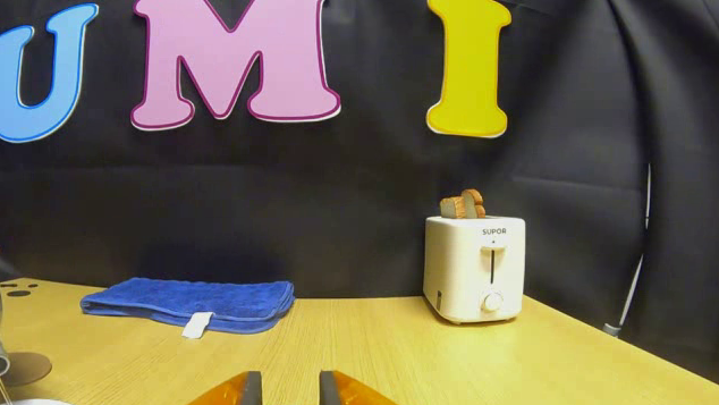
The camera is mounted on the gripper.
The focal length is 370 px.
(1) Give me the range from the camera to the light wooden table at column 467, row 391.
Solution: 293mm
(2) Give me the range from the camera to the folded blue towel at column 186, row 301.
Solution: 538mm
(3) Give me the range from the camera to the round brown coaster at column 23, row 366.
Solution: 226mm
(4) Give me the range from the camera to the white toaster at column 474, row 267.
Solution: 478mm
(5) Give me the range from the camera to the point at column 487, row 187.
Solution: 666mm
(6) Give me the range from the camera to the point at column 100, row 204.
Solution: 579mm
